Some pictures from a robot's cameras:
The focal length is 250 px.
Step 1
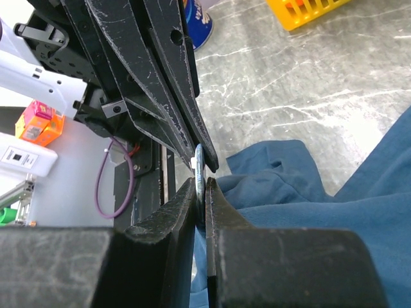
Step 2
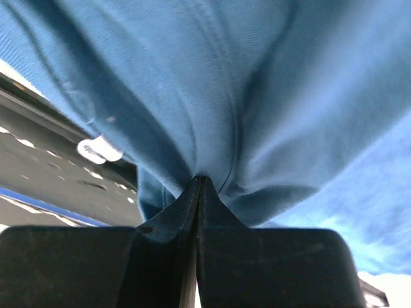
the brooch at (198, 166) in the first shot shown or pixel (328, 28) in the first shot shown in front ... the brooch at (198, 166) in the first shot shown
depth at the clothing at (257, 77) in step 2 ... 98 mm
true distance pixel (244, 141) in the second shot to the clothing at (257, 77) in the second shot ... 33 mm
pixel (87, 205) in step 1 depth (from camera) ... 555 mm
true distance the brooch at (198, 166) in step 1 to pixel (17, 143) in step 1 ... 712 mm
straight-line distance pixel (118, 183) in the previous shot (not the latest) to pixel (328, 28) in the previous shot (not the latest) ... 464 mm
